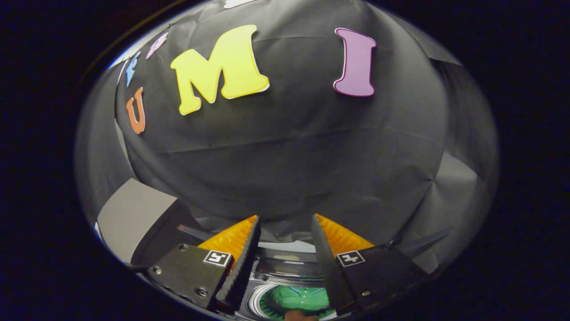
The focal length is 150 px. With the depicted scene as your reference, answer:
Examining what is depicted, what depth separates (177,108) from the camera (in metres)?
0.39

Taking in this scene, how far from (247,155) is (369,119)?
447 mm

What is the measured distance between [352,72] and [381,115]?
0.615ft

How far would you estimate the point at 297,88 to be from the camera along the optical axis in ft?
1.13

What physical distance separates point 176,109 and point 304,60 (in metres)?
0.49

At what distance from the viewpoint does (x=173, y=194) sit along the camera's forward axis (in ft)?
2.50

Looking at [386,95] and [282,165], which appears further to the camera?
[282,165]

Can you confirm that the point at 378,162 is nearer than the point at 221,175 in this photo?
Yes

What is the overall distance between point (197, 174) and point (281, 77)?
604 millimetres

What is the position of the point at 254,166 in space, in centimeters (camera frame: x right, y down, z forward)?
(-13.0, -0.2, 55.0)

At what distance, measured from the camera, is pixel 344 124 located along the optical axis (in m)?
0.42

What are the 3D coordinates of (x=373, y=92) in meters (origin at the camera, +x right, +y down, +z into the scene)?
(0.255, -0.257, 0.332)

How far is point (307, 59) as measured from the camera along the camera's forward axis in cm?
28.2

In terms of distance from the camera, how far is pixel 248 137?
46.4 cm

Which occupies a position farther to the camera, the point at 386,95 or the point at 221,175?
the point at 221,175

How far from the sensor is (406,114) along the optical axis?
1.050 ft

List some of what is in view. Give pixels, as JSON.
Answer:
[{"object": "washing machine", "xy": [285, 267]}, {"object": "green shirt", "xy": [297, 297]}]

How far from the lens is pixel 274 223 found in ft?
2.73
